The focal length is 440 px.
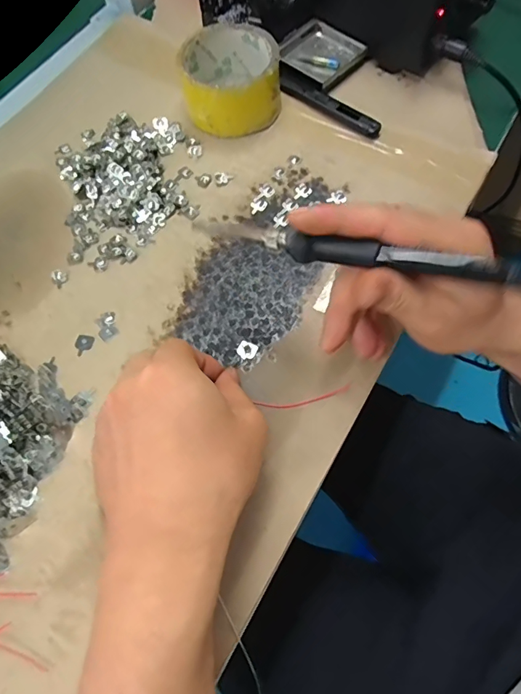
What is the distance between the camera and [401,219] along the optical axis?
0.225 metres

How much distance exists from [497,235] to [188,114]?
1025 millimetres

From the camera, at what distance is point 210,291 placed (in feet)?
1.114

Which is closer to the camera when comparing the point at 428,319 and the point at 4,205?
the point at 428,319

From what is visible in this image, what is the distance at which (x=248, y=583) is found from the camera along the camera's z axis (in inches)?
10.06

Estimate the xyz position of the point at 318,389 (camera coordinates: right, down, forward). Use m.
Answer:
(0.040, 0.030, 0.304)

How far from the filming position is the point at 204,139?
15.66 inches

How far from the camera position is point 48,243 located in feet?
1.186

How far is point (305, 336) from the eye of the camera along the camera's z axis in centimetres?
32.2

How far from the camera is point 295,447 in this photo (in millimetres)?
289

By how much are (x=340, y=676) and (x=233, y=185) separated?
1.440 ft

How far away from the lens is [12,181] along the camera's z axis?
38.6cm

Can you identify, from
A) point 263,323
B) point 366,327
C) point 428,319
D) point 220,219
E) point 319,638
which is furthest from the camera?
point 319,638

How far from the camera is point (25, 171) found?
389mm

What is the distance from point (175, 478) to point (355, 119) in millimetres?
346

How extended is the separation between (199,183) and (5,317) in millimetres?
189

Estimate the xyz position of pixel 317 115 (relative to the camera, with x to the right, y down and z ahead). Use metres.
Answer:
(0.052, -0.212, 0.405)

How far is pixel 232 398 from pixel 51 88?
0.390 meters

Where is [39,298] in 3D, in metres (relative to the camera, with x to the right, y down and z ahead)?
(-0.172, -0.038, 0.342)

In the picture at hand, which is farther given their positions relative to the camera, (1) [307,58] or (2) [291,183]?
(1) [307,58]

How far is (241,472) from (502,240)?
1190 mm

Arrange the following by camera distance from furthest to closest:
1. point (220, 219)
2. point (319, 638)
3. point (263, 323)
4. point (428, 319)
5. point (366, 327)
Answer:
point (319, 638) > point (220, 219) > point (263, 323) > point (366, 327) > point (428, 319)

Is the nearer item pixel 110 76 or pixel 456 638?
pixel 456 638
